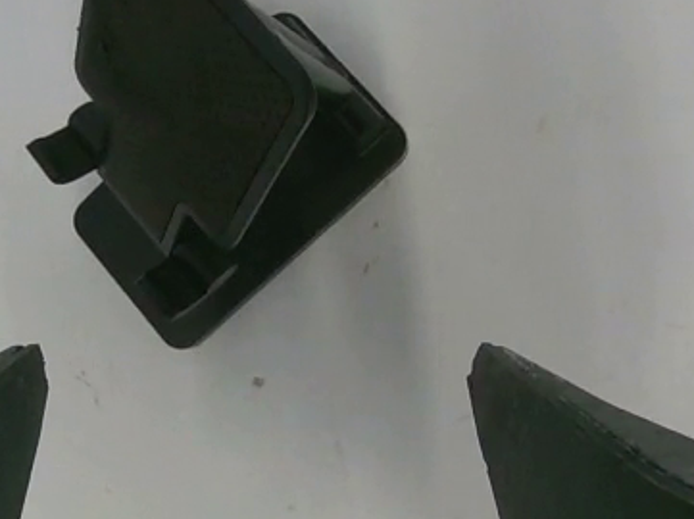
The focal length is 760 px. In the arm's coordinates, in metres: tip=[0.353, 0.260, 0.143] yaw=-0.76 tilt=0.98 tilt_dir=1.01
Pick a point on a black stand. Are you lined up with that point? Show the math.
Black stand: at (229, 137)
Spot straight below the gripper: (358, 349)
Offset right in the image: about -0.010 m
Offset up in the image: about 0.050 m
Image right, in the arm's axes = (cos(yaw), sin(yaw)) = (cos(-0.76), sin(-0.76)) = (0.725, -0.689)
Image up, in the arm's axes = (-sin(yaw), cos(yaw)) = (0.689, 0.725)
Move = offset right * image right + offset up * image up = -0.010 * (0.725, -0.689) + 0.050 * (0.689, 0.725) = (0.027, 0.043) m
New position = tip + move = (0.353, 0.260) + (0.027, 0.043) = (0.380, 0.303) m
Length of the move = sqrt(0.027^2 + 0.043^2) = 0.051 m
Lined up (within 0.02 m)? 0.051 >= 0.02, so no
